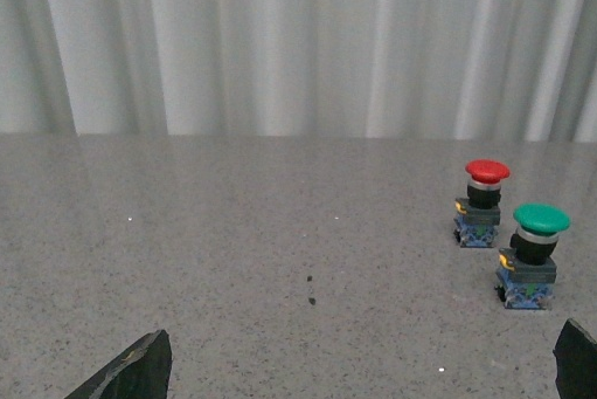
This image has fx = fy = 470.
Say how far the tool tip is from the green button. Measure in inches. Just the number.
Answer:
10.7
